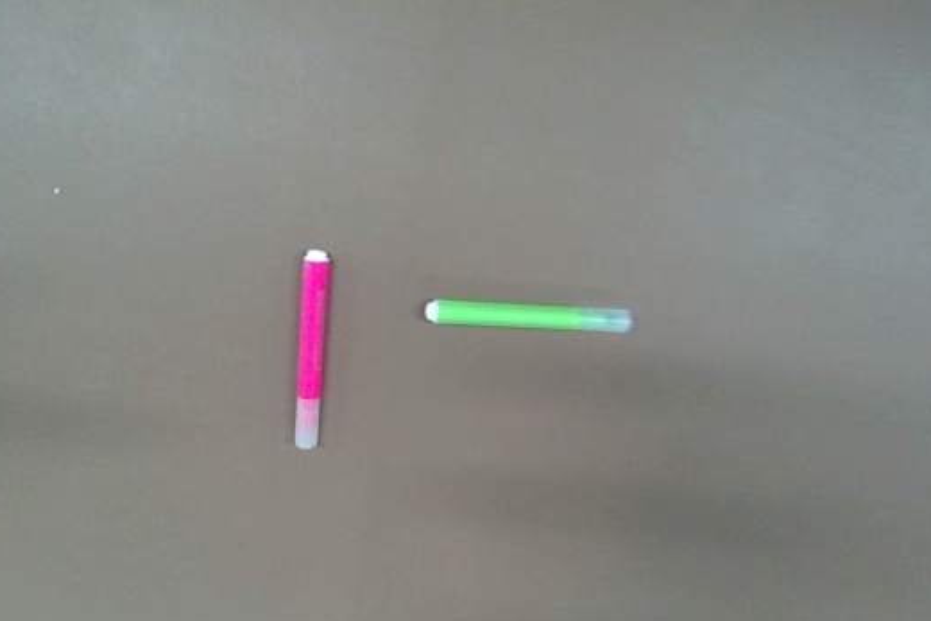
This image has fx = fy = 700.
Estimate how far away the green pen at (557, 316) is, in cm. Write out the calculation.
True size ≈ 13.7 cm
Endpoints: (425, 311), (630, 320)
Size in the image = √((630 − 425)² + (320 − 311)²) = 205 px
Distance = focal length × true size ÷ size in the image = 700 × 13.7 ÷ 205 = 46.8 cm
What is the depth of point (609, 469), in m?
0.490
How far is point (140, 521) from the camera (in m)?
0.499
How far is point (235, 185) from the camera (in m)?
0.432
